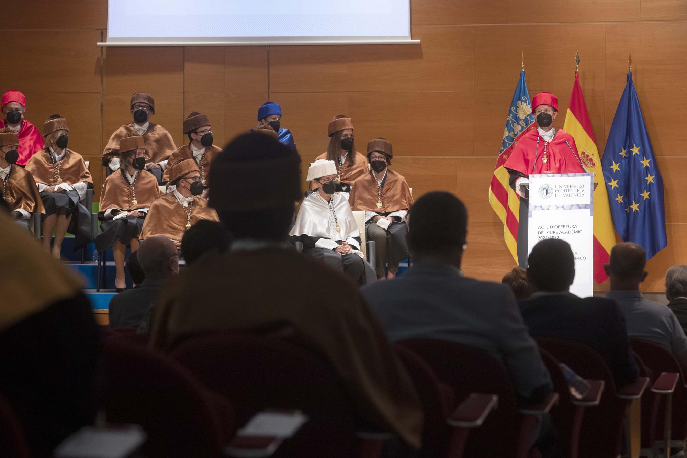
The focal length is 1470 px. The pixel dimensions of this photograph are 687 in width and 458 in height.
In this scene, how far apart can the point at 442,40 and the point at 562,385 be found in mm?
13189

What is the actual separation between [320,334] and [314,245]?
10319 millimetres

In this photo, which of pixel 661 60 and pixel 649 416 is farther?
pixel 661 60

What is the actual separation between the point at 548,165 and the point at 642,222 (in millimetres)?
1466

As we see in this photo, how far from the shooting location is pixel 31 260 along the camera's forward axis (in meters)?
2.04

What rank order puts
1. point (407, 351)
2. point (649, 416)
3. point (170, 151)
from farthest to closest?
point (170, 151), point (649, 416), point (407, 351)

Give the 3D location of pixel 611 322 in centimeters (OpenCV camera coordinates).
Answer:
(84, 29, 462)

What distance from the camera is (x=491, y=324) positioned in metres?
3.66

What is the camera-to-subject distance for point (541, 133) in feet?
48.9

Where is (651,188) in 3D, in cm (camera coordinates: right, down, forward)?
(324, -42, 1551)

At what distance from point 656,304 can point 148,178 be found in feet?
27.8

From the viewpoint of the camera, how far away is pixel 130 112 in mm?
17250

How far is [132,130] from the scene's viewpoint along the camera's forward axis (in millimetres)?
15656

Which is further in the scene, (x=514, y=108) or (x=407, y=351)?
(x=514, y=108)

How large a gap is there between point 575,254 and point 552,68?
4.82 meters

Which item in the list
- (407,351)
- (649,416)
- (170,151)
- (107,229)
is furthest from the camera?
(170,151)

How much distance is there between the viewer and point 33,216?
41.6 ft

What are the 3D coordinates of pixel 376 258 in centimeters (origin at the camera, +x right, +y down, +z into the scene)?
(29, 26, 1320)

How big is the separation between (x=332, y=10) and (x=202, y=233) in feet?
35.9

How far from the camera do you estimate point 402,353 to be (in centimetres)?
307

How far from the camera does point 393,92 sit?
55.9 ft

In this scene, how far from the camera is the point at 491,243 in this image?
659 inches

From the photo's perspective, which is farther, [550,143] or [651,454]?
[550,143]
